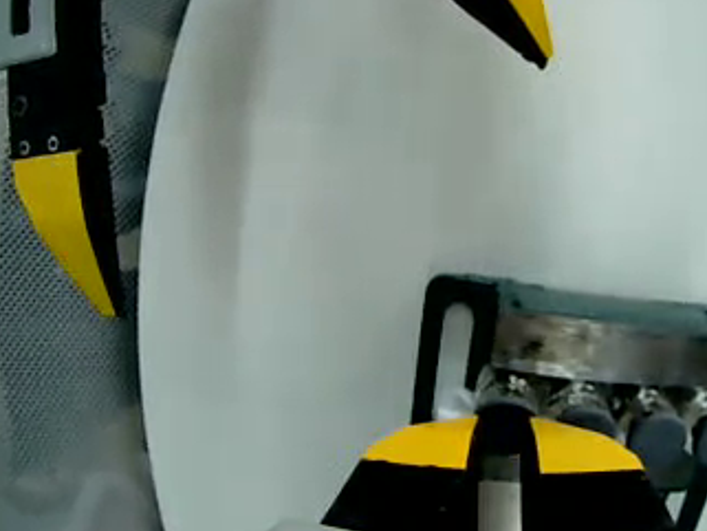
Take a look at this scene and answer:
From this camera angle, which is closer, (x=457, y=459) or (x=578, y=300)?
(x=457, y=459)

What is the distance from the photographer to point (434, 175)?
17.8cm

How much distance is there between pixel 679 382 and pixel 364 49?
6.94 inches

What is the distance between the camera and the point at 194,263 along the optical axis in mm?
225

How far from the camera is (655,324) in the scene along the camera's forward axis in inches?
4.84

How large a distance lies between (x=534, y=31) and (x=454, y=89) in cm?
6.2

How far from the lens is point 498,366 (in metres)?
0.137

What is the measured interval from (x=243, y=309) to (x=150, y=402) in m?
0.098

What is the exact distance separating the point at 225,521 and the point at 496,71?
0.273 m

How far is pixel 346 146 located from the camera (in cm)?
19.0

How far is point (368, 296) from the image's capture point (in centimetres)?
19.2

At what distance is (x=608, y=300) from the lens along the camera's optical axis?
0.151m

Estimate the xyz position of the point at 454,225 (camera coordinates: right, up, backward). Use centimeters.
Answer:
(3.9, 1.5, -17.7)

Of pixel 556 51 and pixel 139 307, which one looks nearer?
pixel 556 51

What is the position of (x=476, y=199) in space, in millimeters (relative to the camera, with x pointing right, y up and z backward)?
(47, 25, -173)

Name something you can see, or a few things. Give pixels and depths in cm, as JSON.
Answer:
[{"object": "vise", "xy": [591, 333], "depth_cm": 12.7}]

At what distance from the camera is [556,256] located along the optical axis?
164 mm

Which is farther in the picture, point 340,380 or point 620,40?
point 340,380
